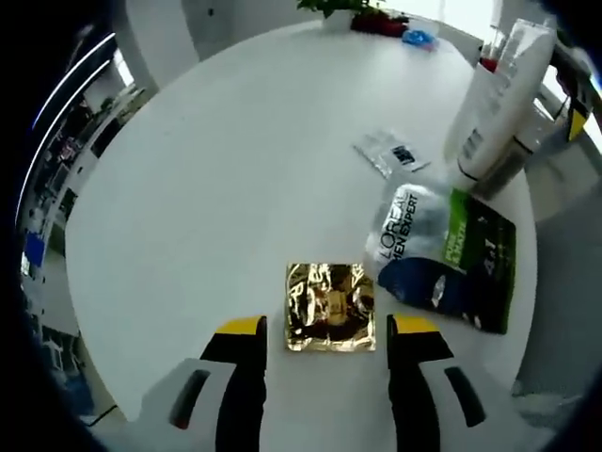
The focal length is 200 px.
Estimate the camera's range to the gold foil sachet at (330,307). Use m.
roughly 0.133m
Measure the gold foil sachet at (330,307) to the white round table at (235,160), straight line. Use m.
roughly 0.179m
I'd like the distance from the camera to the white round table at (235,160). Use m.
roughly 0.198m
